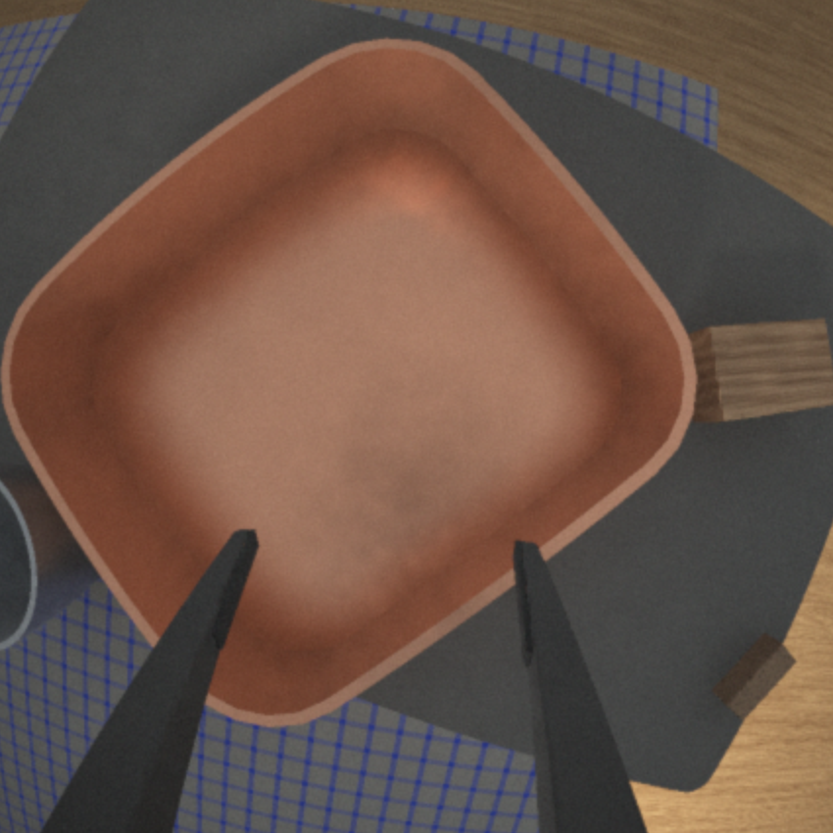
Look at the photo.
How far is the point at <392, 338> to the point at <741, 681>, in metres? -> 0.294
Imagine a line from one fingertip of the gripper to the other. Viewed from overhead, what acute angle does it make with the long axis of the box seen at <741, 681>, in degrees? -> 47
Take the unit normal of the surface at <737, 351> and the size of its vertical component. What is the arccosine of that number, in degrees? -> 0
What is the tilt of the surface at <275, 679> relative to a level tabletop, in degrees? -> 90
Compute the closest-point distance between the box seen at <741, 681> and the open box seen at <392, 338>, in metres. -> 0.166
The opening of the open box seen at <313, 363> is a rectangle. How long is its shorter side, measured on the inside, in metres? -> 0.229
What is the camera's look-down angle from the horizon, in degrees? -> 88
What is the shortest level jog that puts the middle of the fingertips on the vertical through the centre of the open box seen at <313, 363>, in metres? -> 0.067
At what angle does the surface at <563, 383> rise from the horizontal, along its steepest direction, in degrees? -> 0
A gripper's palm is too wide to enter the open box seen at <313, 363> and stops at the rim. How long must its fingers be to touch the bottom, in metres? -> 0.080
